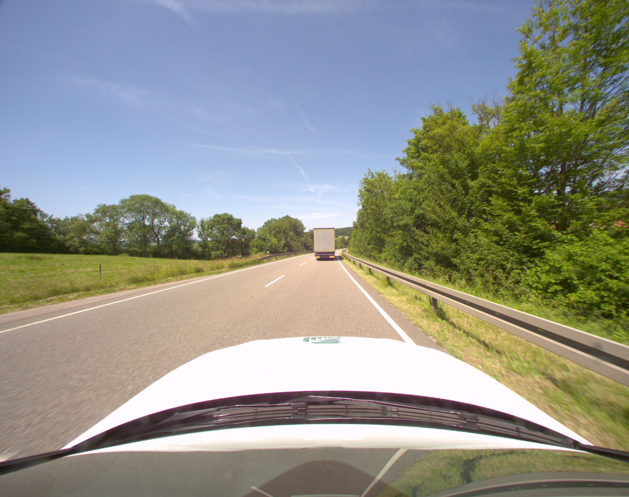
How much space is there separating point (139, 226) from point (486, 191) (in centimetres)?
9679

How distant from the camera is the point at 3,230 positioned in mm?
64729

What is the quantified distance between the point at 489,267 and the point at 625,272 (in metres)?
3.72

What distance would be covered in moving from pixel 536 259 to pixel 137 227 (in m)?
98.2

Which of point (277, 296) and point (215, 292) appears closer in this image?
point (277, 296)

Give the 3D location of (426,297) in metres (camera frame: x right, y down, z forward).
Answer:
(2.72, 1.18, 5.69)

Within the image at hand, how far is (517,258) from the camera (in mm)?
6852

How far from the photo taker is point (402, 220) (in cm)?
1495

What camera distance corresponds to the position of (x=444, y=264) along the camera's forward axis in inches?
434

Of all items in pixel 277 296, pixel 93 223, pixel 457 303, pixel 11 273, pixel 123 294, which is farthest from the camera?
pixel 93 223

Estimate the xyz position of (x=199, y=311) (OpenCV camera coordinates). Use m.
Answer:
(-2.81, 1.52, 5.87)

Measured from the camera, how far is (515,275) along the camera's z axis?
6.78 meters

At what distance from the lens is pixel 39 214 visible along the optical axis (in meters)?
77.8

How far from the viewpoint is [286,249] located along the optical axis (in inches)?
1938

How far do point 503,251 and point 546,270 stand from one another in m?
1.05

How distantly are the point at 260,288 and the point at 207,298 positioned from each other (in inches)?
86.8

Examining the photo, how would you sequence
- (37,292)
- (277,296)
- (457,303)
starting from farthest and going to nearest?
1. (37,292)
2. (277,296)
3. (457,303)

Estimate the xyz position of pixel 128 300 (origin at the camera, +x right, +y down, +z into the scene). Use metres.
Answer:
(-5.72, 1.58, 7.41)

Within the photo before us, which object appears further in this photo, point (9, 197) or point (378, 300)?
point (9, 197)

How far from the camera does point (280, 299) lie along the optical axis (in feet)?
23.9

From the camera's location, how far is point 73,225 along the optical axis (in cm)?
7075

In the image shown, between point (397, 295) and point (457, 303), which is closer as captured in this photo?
point (457, 303)

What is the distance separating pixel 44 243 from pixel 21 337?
331 ft
